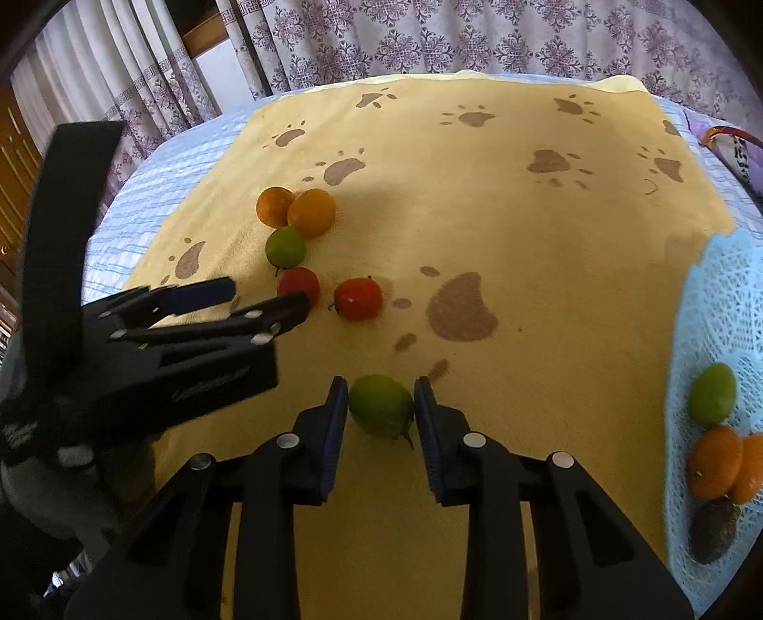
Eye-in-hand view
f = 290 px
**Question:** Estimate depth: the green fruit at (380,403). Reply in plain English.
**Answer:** The green fruit at (380,403) appears at a camera distance of 11.0 cm.

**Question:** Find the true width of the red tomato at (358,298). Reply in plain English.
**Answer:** The width of the red tomato at (358,298) is 2.7 cm.

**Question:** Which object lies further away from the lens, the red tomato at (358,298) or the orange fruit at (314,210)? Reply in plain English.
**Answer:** Of the two, the red tomato at (358,298) and the orange fruit at (314,210), the farther is the orange fruit.

